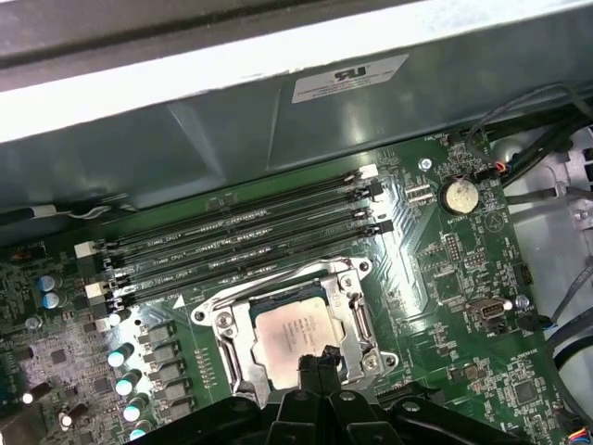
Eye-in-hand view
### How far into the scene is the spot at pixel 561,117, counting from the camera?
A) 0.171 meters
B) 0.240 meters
B

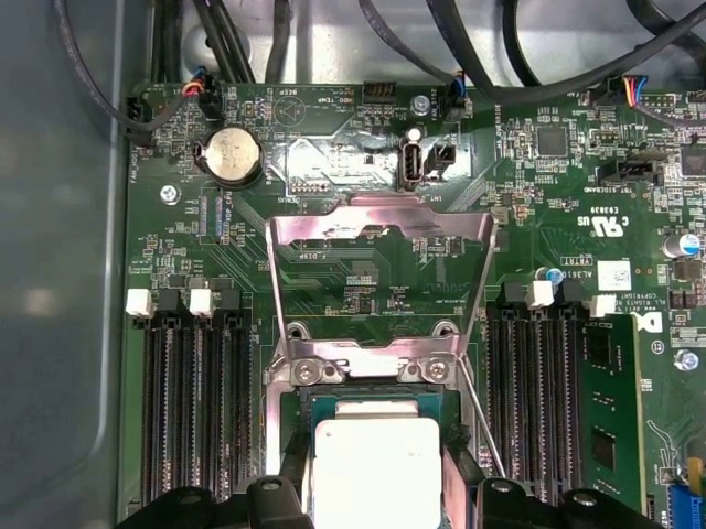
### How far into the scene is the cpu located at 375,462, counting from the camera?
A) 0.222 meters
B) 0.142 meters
B

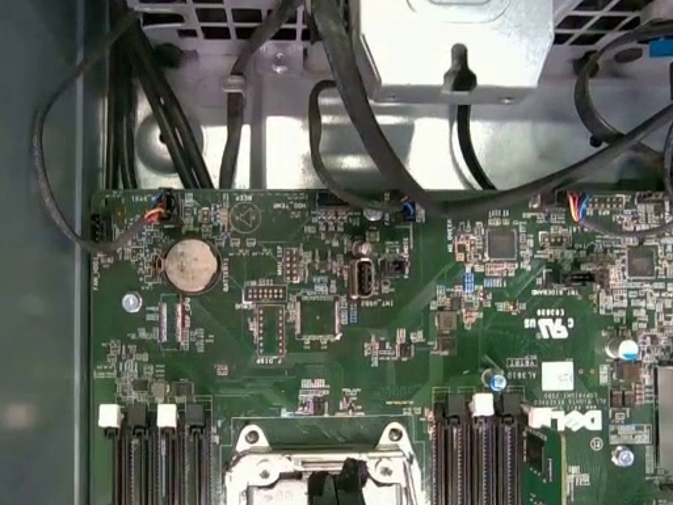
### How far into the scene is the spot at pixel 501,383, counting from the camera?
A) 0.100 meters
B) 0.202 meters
B

